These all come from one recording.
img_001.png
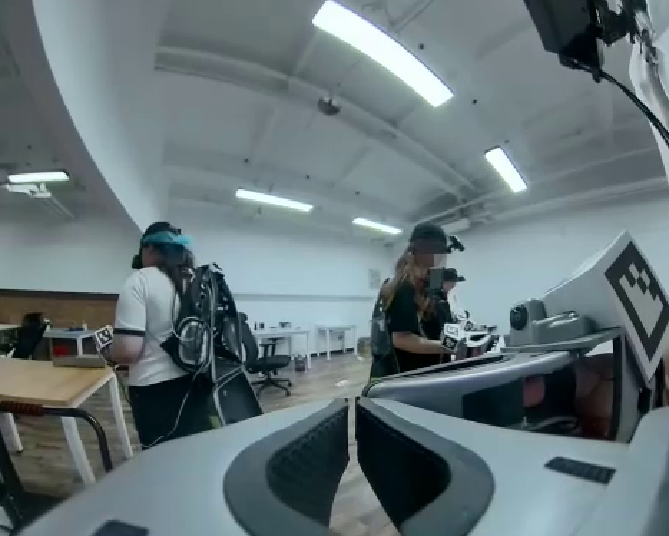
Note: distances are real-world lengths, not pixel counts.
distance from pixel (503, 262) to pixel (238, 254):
5.54 m
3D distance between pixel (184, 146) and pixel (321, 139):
2.14 m
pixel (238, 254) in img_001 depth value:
4.47 m
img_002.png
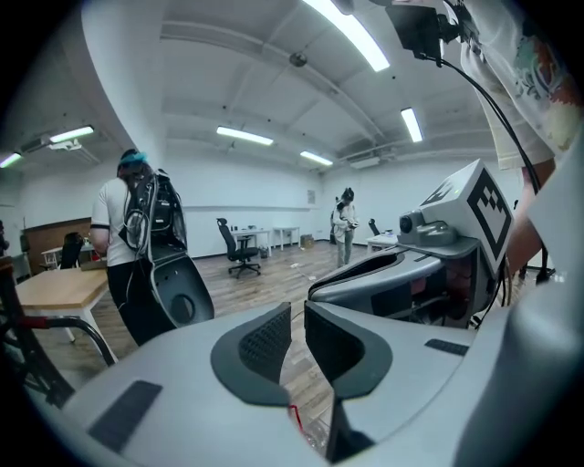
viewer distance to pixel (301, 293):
1.96 m
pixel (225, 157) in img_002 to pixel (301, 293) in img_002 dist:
4.22 m
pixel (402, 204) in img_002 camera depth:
3.68 m
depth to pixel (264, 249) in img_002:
3.81 m
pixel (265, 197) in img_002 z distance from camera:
4.54 m
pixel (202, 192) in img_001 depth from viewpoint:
3.87 m
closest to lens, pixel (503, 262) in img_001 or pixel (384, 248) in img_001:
pixel (503, 262) in img_001
